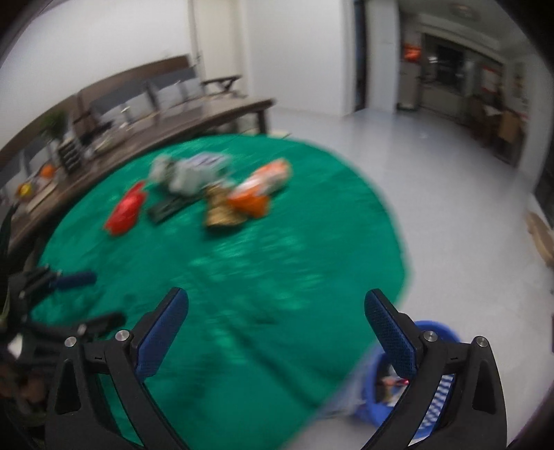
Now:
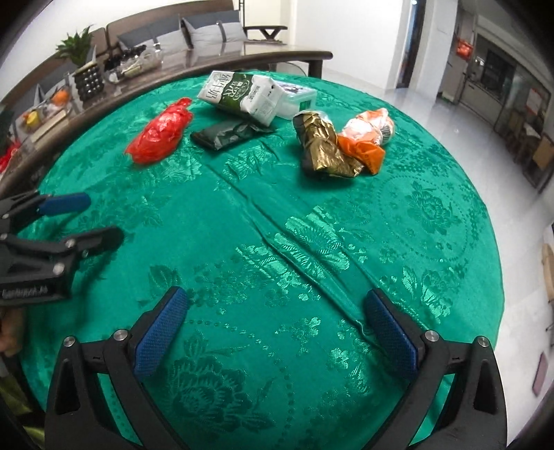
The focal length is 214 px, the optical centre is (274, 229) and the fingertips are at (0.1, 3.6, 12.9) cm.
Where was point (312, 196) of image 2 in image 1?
[211, 244]
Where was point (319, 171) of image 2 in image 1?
[213, 226]
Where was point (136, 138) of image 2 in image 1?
[110, 219]
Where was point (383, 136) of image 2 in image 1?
[270, 185]
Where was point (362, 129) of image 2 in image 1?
[247, 187]
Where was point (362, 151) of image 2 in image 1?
[245, 204]
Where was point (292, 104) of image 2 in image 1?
[212, 174]
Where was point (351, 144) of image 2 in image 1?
[236, 201]
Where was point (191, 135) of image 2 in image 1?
[147, 210]
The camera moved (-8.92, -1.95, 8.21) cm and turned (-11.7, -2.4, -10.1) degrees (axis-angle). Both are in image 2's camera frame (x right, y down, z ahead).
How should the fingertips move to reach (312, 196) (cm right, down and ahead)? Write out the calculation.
In image 1: (211, 244)
Lens distortion: small
Without the rotation = (211, 244) rotated by (11.7, 2.4, 10.1) degrees = (222, 190)
Disparity in x = 222 - 312 = -90 px
Pixels from centre = 222 - 274 = -52 px
Depth = (focal length * move right - pixels from centre * move ahead) / disparity = (214 * (-8.92) - (-52) * 8.21) / (-90) = (-1908.88 - (-426.92)) / (-90) = -1481.96 / (-90) = 16.5 cm
Right of the camera = (x - centre x) * depth / focal length = (312 - 274) * 16.5 / 214 = 2.9 cm
Down from the camera = (y - centre y) * depth / focal length = (196 - 229) * 16.5 / 214 = -2.5 cm
From the fingertips = (right, down, depth) - fingertips = (2.9, -2.5, 16.5) - (0.1, 3.6, 12.9) = (2.8, -6.1, 3.6) cm
Would the fingertips close on that exact spot? no
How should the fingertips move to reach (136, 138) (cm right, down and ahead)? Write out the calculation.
In image 1: (110, 219)
Lens distortion: too large to triangulate
Depth by eye: about 16.8 cm
Right of the camera: about -13.8 cm
Down from the camera: about -9.1 cm
From the fingertips = (right, down, depth) - fingertips = (-13.8, -9.1, 16.8) - (0.1, 3.6, 12.9) = (-13.9, -12.7, 3.9) cm
Would the fingertips close on that exact spot? no
